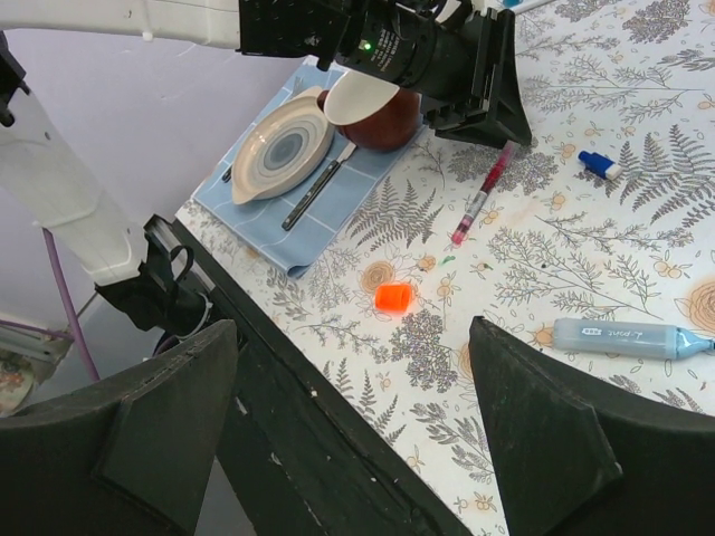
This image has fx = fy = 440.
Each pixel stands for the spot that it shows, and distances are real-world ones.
Between point column 117, row 450 and point column 644, row 384, how far is it? -> approx. 33.4 cm
Is point column 517, row 315 more than 70 cm from where the picture was taken? Answer yes or no. -> no
Looking at this photo, is point column 27, row 338 or point column 251, row 382 farther from where the picture was taken? -> point column 27, row 338
Can you tell how far point column 644, row 384 is from the camera? -> approx. 30.2 cm
Figure out the depth difference between point column 409, row 85 and the closer point column 117, row 450 -> approx. 29.9 cm
Tell me how far into the scene point column 388, row 343 sits, measured from the camera. -> approx. 42.5 cm
